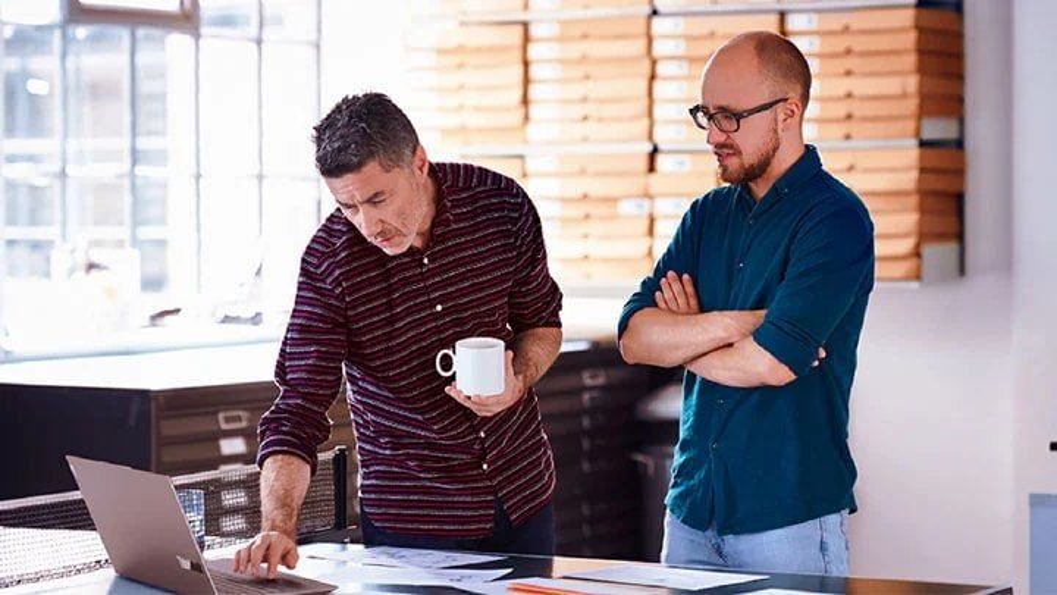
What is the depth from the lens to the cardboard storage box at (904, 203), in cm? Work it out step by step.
Opposite edges: (864, 203), (960, 203)
Actual size across the view ≈ 32.3 cm
Size in pixels = 960 − 864 = 96 px
Focal length ≈ 1970 px
Distance = focal length × actual size ÷ size in pixels = 1970 × 32.3 ÷ 96 = 662.8 cm
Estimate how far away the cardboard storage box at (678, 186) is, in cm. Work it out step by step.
Opposite edges: (647, 184), (717, 184)
Actual size across the view ≈ 24.9 cm
Size in pixels = 717 − 647 = 70 px
Distance = focal length × actual size ÷ size in pixels = 1970 × 24.9 ÷ 70 = 700.8 cm
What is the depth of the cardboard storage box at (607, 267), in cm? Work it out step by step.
Opposite edges: (552, 271), (651, 268)
Actual size across the view ≈ 35.6 cm
Size in pixels = √((651 − 552)² + (271 − 268)²) = 99 px
Distance = focal length × actual size ÷ size in pixels = 1970 × 35.6 ÷ 99 = 708.4 cm
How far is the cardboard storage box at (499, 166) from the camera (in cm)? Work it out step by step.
Opposite edges: (466, 161), (524, 162)
Actual size across the view ≈ 21.6 cm
Size in pixels = √((524 − 466)² + (162 − 161)²) = 58 px
Distance = focal length × actual size ÷ size in pixels = 1970 × 21.6 ÷ 58 = 733.7 cm
